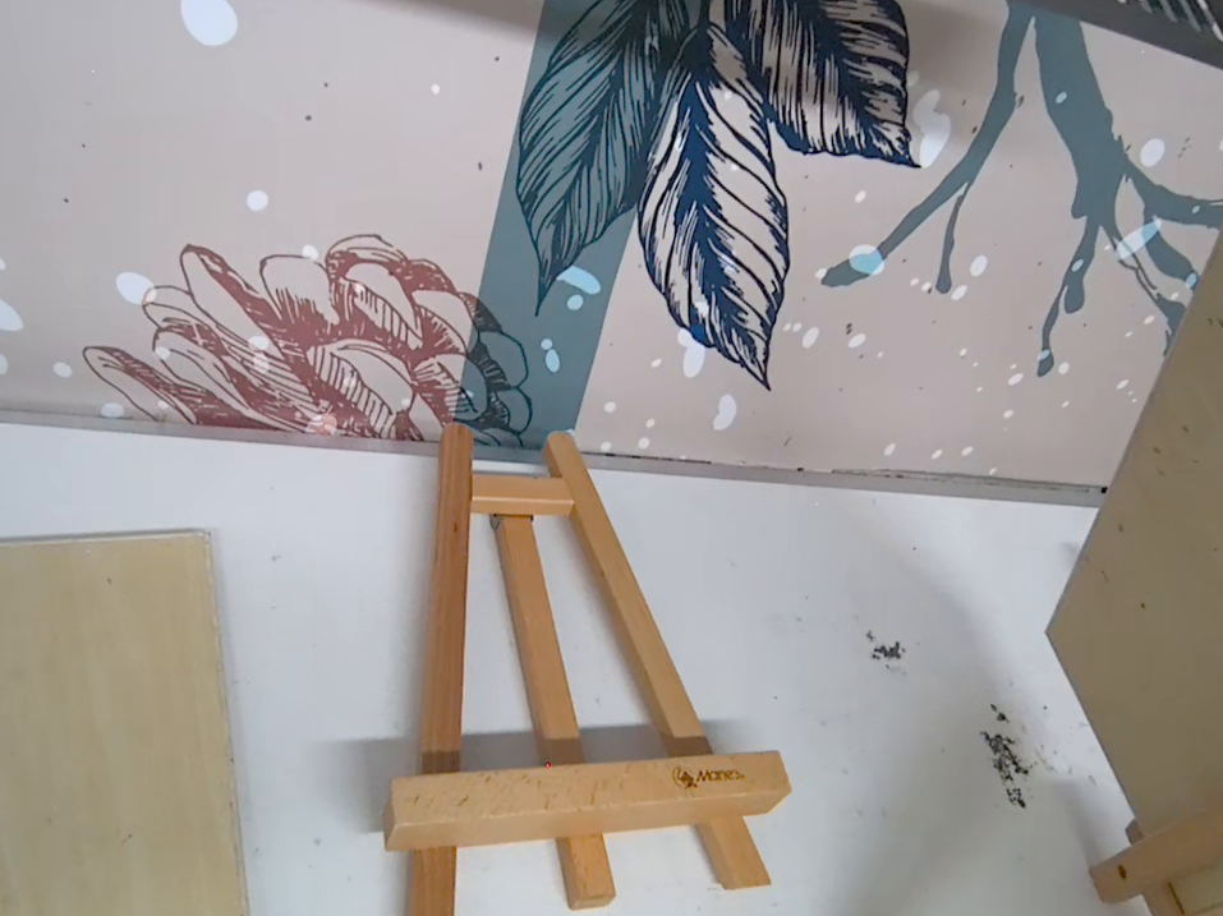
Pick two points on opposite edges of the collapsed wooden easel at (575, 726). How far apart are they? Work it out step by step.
Real size ≈ 23.0 cm
Opposite edges: (542, 477), (599, 905)
Size in the image = sqrt((599 - 542)^2 + (905 - 477)^2) = 432 px
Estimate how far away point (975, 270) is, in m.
0.594
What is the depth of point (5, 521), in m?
0.431
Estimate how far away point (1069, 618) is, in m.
0.466
